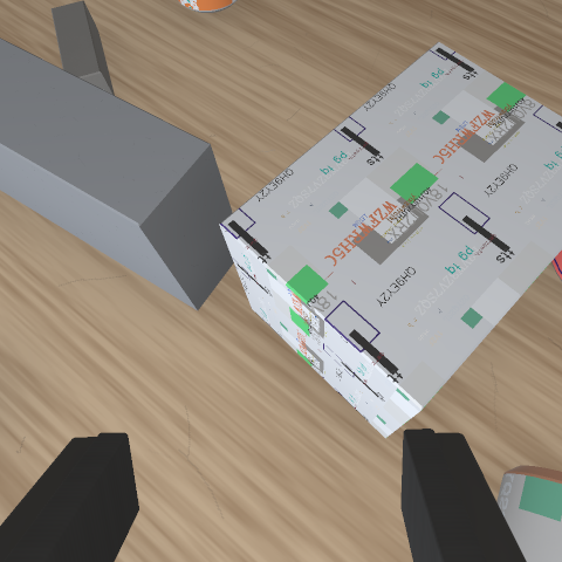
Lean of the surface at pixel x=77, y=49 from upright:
90°
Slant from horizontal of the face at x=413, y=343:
0°
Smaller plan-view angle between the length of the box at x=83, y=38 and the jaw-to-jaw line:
71°
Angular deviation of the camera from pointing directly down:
24°
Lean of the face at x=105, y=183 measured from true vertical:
90°
